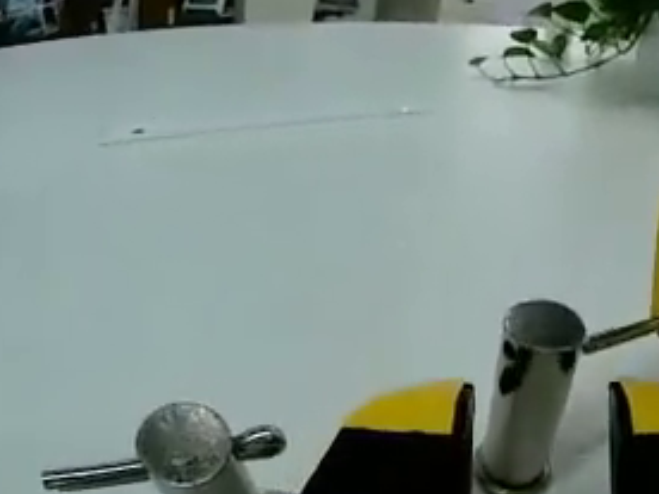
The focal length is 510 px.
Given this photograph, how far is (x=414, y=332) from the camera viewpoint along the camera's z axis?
0.675 feet

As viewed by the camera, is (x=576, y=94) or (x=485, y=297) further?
(x=576, y=94)

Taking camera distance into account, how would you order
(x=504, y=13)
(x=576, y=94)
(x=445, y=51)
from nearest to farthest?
(x=576, y=94) → (x=445, y=51) → (x=504, y=13)

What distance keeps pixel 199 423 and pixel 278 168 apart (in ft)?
0.89

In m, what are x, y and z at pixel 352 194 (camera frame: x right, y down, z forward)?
(0.014, -0.032, 0.312)

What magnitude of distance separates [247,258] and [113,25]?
307.1cm

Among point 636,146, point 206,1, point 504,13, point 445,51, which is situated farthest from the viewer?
point 206,1

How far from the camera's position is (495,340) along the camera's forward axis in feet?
0.65

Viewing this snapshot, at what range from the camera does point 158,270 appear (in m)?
0.24

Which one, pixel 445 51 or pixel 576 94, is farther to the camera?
pixel 445 51

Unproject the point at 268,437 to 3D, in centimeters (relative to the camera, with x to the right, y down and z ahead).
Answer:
(-1.4, 3.6, 9.3)

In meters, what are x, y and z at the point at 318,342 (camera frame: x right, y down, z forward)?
(-0.006, 0.038, 0.203)

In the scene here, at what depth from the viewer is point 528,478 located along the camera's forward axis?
0.13 m

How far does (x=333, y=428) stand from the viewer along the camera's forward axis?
16.6 centimetres

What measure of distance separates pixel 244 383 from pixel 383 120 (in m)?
0.31

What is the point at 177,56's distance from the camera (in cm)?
67.3

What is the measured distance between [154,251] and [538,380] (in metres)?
0.21

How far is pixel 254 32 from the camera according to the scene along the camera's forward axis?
2.769ft

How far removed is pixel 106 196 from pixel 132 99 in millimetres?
223

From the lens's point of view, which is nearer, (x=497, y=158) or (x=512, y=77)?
(x=497, y=158)

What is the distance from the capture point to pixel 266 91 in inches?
20.02

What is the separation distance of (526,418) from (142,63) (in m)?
0.67

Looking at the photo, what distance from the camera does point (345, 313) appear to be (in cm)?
21.7
